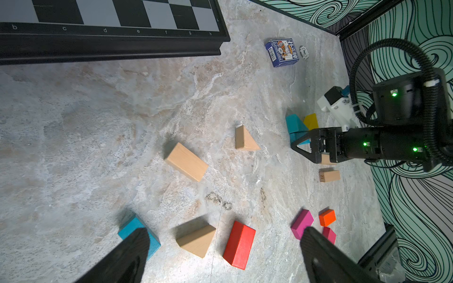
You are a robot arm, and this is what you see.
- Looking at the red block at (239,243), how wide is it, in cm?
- About 3.9 cm
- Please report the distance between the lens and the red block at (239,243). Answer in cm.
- About 25.7 cm
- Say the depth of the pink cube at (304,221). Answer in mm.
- About 352 mm
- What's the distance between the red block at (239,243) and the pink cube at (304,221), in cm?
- About 18.1 cm
